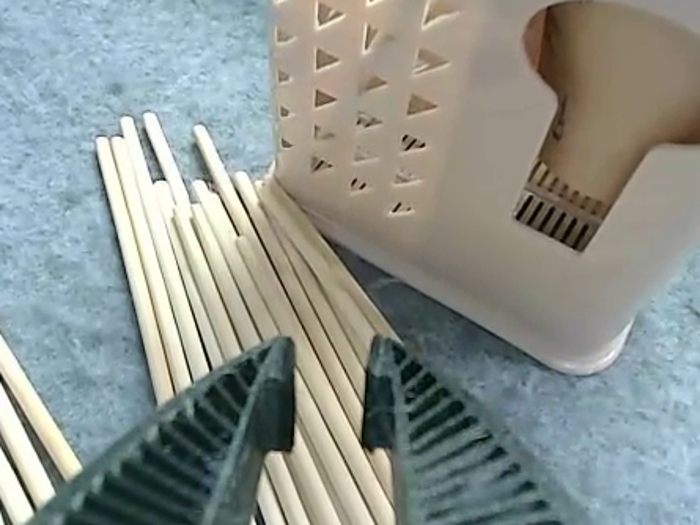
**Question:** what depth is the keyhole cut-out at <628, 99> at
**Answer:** That's 0.164 m.

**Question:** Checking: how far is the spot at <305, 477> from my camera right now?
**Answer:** It's about 0.211 m away.

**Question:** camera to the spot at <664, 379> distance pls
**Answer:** The camera is 0.246 m from the spot at <664, 379>.

